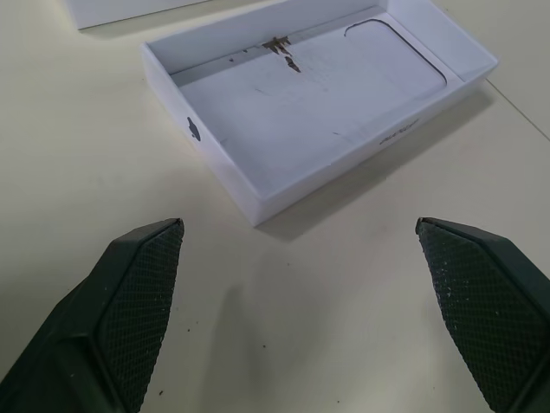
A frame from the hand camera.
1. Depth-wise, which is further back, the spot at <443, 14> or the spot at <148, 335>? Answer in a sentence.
The spot at <443, 14>, it's more distant.
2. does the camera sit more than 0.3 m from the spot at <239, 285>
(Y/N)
N
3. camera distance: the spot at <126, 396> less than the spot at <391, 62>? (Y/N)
Y
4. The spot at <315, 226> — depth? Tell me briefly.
Close to 0.161 m.
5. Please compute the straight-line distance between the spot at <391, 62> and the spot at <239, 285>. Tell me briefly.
Straight line: 0.190 m.
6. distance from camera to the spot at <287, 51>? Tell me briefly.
Around 0.215 m.
